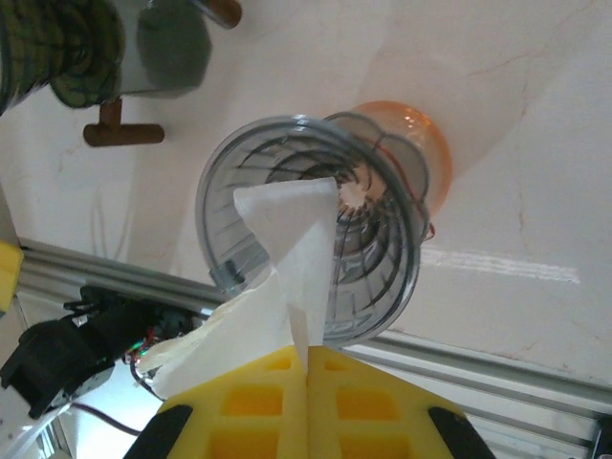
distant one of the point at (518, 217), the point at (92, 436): the point at (92, 436)
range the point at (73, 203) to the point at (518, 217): 20.2 in
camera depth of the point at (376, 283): 6.6 in
